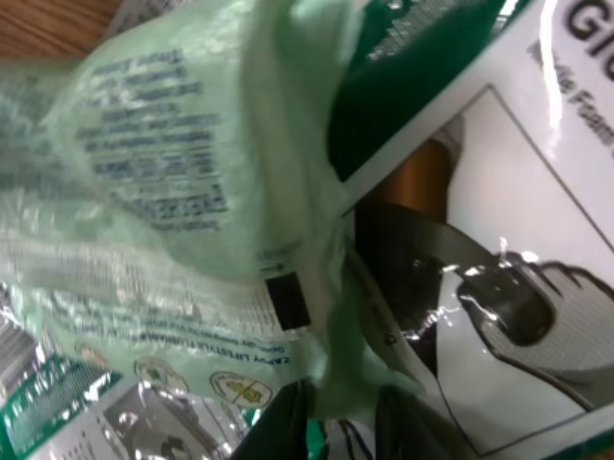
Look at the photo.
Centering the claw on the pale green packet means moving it 31 millimetres to the left and 45 millimetres up.
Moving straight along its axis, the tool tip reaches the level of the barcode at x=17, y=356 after 58 millimetres.
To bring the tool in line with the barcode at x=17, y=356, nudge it left.
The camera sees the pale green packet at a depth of 76 millimetres.
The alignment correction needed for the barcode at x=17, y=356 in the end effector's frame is 111 millimetres to the left and 36 millimetres down.
